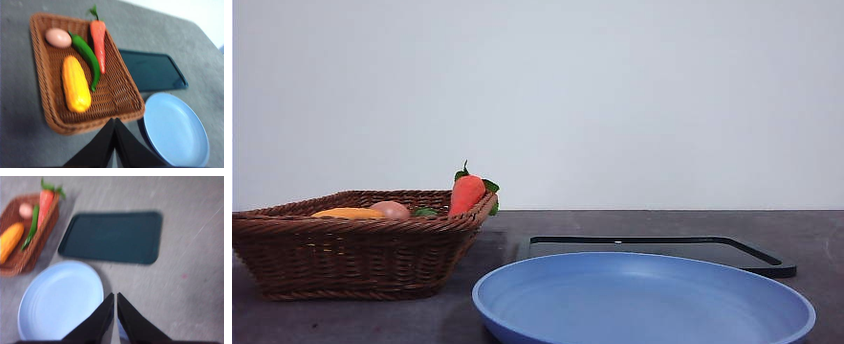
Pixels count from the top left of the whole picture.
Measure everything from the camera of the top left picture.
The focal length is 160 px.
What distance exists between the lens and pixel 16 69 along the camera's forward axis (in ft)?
1.126

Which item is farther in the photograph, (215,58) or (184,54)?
(215,58)

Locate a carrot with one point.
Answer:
(98, 42)

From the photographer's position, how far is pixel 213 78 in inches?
28.55

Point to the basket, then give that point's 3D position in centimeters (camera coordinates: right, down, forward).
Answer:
[45, 97], at (-11.4, 2.3, 26.6)

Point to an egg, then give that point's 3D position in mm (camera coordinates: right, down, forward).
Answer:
(58, 37), at (-138, -114, 390)

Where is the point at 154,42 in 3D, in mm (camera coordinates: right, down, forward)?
(173, -182, 689)

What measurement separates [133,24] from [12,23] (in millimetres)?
460

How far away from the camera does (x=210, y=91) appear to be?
0.647 m

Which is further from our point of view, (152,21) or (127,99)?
(152,21)

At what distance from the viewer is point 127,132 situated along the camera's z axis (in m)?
0.095

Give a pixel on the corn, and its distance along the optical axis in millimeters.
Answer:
(75, 84), 309 millimeters

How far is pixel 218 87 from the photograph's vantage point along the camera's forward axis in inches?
27.37

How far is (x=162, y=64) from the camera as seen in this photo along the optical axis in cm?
60.0

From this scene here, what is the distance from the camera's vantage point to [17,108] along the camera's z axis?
0.299 metres

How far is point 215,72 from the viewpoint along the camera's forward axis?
77.7 centimetres

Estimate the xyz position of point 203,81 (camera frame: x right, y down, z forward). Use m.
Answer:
(0.374, -0.011, 0.672)

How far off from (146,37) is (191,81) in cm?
25.5

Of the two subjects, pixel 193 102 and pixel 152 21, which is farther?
pixel 152 21

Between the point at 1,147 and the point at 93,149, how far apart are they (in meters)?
0.254

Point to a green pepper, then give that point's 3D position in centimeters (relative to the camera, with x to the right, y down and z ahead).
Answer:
(86,56), at (-7.4, -7.3, 41.1)

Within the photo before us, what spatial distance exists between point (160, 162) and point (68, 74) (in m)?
0.285
